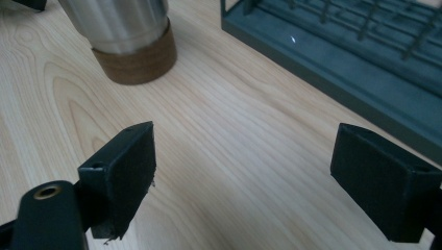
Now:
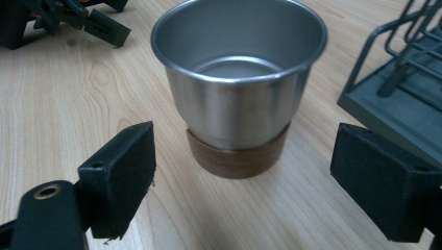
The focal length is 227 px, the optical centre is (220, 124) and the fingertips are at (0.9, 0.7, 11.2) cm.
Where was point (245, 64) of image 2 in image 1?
out of view
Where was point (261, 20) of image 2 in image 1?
out of view
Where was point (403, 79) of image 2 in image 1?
[259, 1]
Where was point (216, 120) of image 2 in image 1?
[104, 22]
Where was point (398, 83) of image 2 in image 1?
[256, 4]
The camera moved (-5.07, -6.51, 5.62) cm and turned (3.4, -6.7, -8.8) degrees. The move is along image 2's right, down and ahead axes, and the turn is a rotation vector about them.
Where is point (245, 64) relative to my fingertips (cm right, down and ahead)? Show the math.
In image 1: out of view, so can't triangulate
Estimated depth: about 14.6 cm
Right of the camera = (x - centre x) * depth / focal length = (245 - 220) * 14.6 / 227 = 1.6 cm
Down from the camera = (y - centre y) * depth / focal length = (64 - 124) * 14.6 / 227 = -3.9 cm
From the fingertips = (right, down, depth) - fingertips = (1.6, -3.9, 14.6) - (0.9, 0.7, 11.2) = (0.7, -4.6, 3.4) cm
Is that point where the fingertips would close? no
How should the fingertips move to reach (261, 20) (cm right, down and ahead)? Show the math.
In image 1: out of view, so can't triangulate
Estimated depth: about 12.9 cm
Right of the camera = (x - centre x) * depth / focal length = (261 - 220) * 12.9 / 227 = 2.3 cm
Down from the camera = (y - centre y) * depth / focal length = (20 - 124) * 12.9 / 227 = -5.9 cm
From the fingertips = (right, down, depth) - fingertips = (2.3, -5.9, 12.9) - (0.9, 0.7, 11.2) = (1.4, -6.6, 1.7) cm
Is that point where the fingertips would close? no
